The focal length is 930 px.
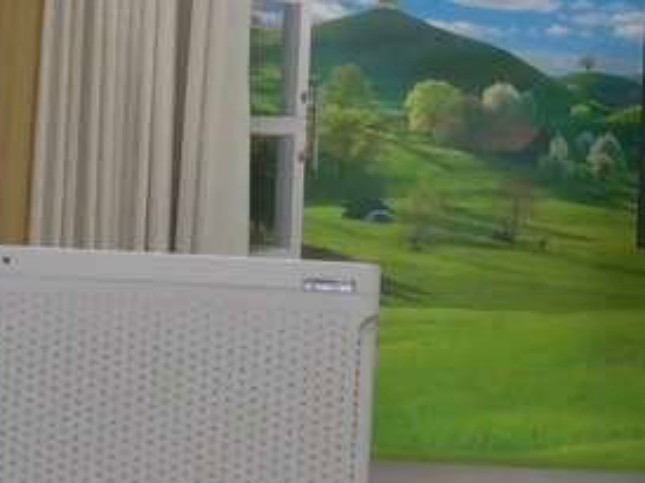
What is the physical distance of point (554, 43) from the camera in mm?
1852

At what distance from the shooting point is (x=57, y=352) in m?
1.22

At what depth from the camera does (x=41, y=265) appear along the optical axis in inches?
49.03

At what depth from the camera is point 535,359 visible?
1.74m

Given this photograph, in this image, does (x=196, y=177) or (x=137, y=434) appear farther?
(x=196, y=177)

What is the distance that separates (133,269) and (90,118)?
19.06 inches

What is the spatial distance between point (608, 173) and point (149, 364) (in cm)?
99.7

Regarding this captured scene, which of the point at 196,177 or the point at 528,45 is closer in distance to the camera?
the point at 196,177

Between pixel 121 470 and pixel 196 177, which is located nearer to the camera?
pixel 121 470

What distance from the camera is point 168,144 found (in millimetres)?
1647

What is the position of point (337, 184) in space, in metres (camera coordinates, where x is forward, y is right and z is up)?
(1.783, 0.024, 0.102)

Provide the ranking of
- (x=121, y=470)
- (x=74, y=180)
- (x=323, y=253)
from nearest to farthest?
1. (x=121, y=470)
2. (x=74, y=180)
3. (x=323, y=253)

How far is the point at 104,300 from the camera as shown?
124.0 cm

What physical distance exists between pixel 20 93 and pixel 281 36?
527mm

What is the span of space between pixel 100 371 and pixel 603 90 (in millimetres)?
1117

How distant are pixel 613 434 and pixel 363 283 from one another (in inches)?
28.77

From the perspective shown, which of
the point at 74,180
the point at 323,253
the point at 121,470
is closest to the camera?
the point at 121,470

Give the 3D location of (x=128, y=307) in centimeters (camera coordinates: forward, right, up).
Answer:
(124.0, -26.3, -8.8)

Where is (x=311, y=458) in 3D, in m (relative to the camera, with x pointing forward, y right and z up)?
(1.218, -0.014, -0.288)

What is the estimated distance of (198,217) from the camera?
1.62 metres

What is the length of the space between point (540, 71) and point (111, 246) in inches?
33.99

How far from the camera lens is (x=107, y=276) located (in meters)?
1.25

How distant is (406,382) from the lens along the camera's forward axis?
1721mm
